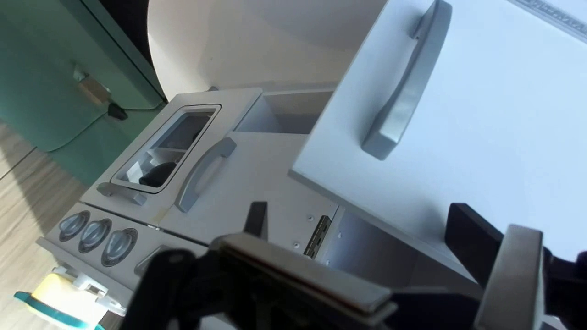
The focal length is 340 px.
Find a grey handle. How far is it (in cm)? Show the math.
Pixel: (221, 150)
Opposite edges: (177, 207), (228, 138)
Apparent span = √((228 − 177)² + (207 − 138)²) = 86 px
Real span ≈ 12.3 cm
Distance = focal length × real span ÷ apparent span = 340 × 12.3 ÷ 86 = 48.6 cm
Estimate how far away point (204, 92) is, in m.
0.683
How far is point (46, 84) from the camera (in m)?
1.821
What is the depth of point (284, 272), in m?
0.089
